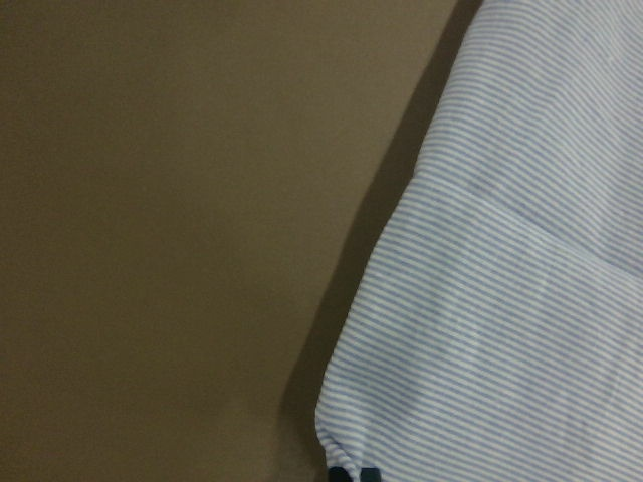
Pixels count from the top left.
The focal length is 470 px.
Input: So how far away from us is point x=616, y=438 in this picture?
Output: ~6.9 inches
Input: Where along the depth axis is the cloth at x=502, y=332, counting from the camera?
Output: ~6.5 inches
